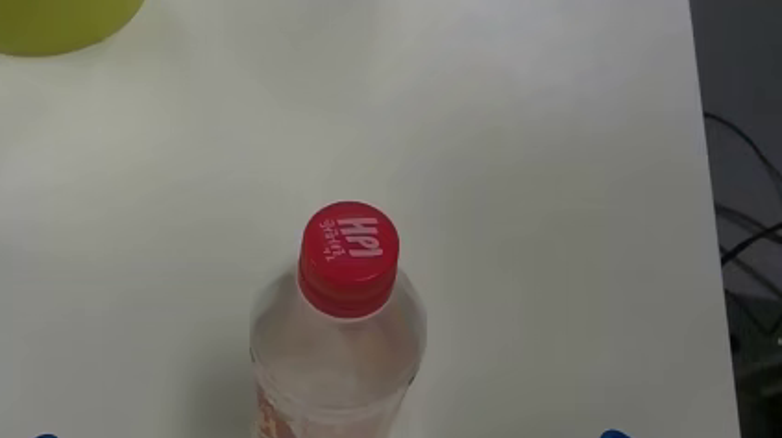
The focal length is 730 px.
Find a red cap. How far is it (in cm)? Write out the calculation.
Position in the image: (342, 257)
Opposite edges: (341, 317), (356, 201)
Size in the image = √((356 - 341)² + (317 - 201)²) = 117 px
Real size ≈ 3.7 cm
Distance = focal length × real size / size in the image = 730 × 3.7 / 117 = 23.1 cm
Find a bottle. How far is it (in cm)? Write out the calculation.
Position in the image: (333, 352)
Opposite edges: (252, 350), (422, 350)
Size in the image = 422 - 252 = 170 px
Real size ≈ 6.3 cm
Distance = focal length × real size / size in the image = 730 × 6.3 / 170 = 27.1 cm
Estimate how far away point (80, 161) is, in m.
0.49
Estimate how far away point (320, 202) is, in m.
0.48
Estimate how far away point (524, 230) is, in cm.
47.8
